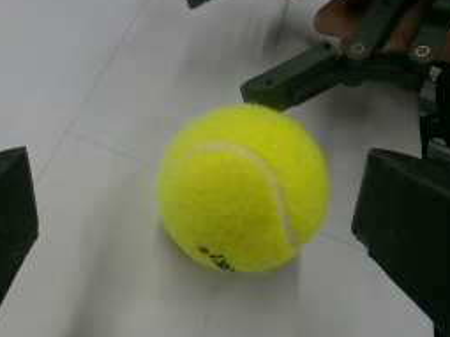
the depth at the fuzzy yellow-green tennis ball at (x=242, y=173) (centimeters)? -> The camera is 12.5 centimeters from the fuzzy yellow-green tennis ball at (x=242, y=173).
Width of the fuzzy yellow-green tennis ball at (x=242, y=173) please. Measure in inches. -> Just about 2.4 inches.
